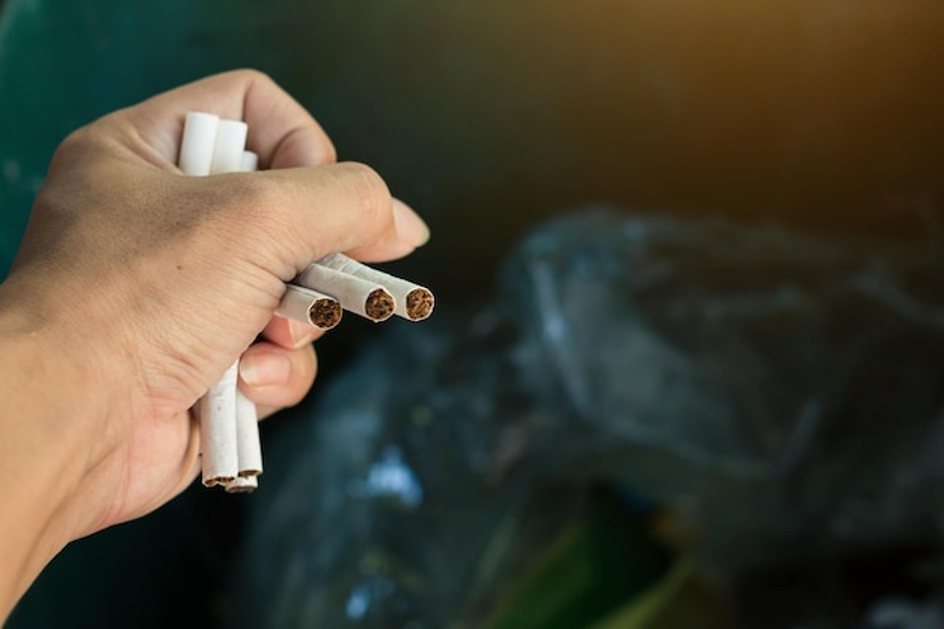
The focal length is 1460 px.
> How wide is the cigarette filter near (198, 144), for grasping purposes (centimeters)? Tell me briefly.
That'd be about 0.7 cm.
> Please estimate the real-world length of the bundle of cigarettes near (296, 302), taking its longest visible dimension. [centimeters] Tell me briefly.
About 7.9 cm, I think.
